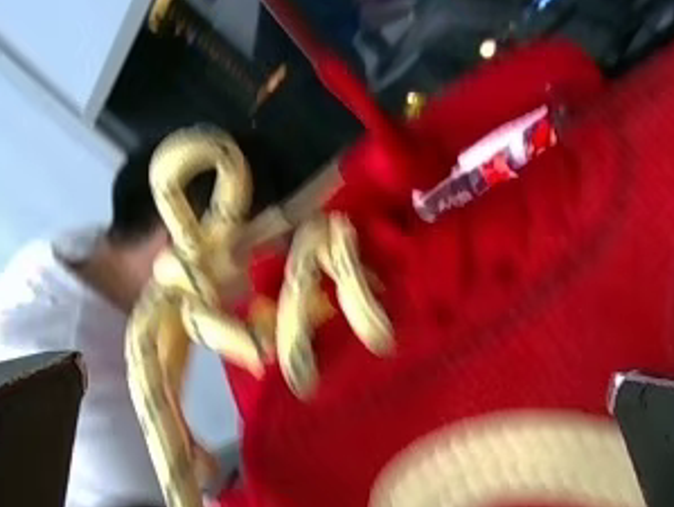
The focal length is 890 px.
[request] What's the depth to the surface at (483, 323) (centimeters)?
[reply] Roughly 11.7 cm
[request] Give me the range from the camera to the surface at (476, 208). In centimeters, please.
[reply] Roughly 12.5 cm
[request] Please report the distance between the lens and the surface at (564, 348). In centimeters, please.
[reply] Roughly 11.2 cm
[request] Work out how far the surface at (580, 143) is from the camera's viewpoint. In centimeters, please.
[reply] Roughly 12.0 cm
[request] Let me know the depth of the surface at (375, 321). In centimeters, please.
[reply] Roughly 12.1 cm
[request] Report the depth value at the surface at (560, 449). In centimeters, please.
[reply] Roughly 11.1 cm
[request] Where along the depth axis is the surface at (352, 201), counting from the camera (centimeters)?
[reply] Roughly 13.3 cm
